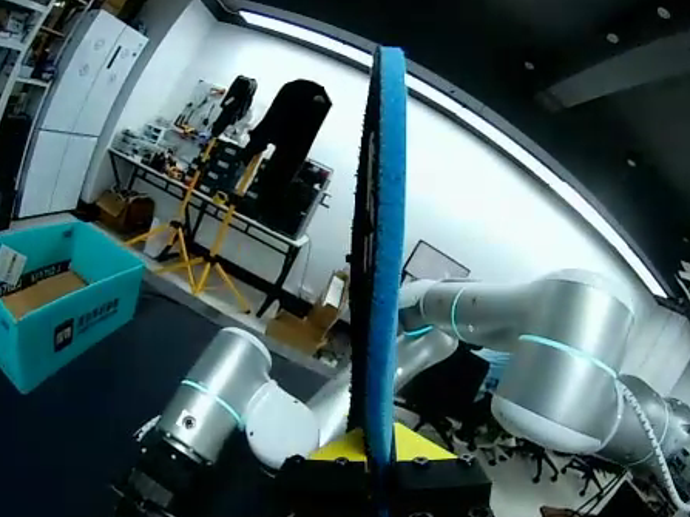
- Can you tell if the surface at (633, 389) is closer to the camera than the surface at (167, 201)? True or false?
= True
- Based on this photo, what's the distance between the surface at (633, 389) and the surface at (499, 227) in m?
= 3.18
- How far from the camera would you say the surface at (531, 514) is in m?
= 1.60
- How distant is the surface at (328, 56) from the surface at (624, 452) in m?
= 3.64
